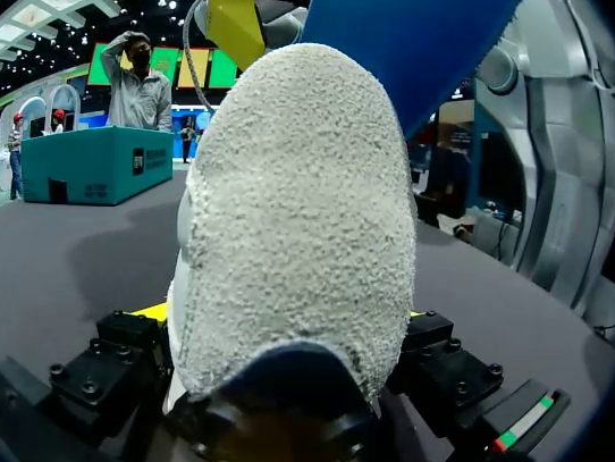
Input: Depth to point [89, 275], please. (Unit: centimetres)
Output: 13.9 centimetres.
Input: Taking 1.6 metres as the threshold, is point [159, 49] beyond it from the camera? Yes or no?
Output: Yes.
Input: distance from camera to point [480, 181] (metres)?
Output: 1.095 metres.
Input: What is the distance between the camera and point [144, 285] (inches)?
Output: 6.0 inches.
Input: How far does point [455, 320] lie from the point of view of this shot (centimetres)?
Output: 16.1 centimetres.
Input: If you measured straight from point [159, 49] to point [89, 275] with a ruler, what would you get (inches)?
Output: 249.6 inches.
